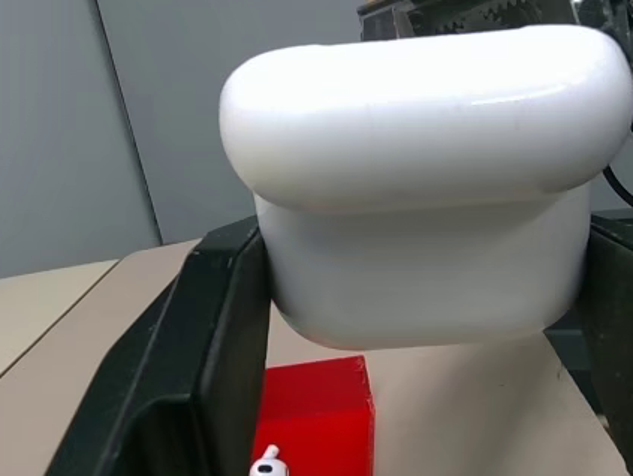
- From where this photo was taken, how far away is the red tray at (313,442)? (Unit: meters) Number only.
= 0.31
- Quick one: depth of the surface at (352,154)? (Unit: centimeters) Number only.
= 7
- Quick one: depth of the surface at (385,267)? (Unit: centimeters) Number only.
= 9
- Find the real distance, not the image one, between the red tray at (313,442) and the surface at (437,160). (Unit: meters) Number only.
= 0.27
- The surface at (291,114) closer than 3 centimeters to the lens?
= No.
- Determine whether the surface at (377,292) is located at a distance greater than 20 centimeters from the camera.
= No.
